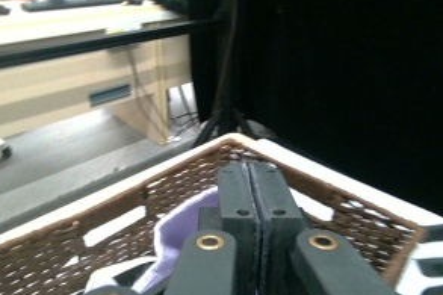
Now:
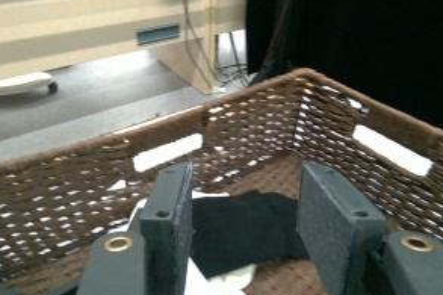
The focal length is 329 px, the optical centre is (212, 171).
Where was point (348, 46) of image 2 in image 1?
[285, 92]
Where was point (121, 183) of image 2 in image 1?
[74, 259]
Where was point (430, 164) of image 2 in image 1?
[331, 211]
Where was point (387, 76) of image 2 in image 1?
[322, 116]
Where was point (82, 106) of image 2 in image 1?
[38, 168]
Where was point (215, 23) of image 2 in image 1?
[163, 79]
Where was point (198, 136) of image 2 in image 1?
[141, 208]
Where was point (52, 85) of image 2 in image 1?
[5, 150]
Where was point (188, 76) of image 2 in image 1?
[143, 129]
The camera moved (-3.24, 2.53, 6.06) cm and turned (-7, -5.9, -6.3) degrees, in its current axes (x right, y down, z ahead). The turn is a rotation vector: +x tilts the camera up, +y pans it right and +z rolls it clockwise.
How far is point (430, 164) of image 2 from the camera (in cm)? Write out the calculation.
In image 1: (331, 211)
Lens distortion: small
With the camera's turn undone = (331, 211) rotated by (7, 5.9, 6.3) degrees = (366, 187)
Shift in x = 366 - 430 = -64 px
Pixels from centre = 366 - 212 = 154 px
Depth = (focal length × move right - pixels from centre × move ahead) / shift = (329 × (-3.24) - 154 × 6.06) / (-64) = (-1065.96 - 933.24) / (-64) = -1999.2 / (-64) = 31.2 cm
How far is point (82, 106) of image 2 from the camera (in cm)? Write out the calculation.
In image 1: (38, 168)
Lens distortion: small
With the camera's turn undone = (38, 168) rotated by (7, 5.9, 6.3) degrees = (81, 112)
Shift in y = 112 - 106 = 6 px, too small to triangulate
Estimated depth ≈ 176.2 cm
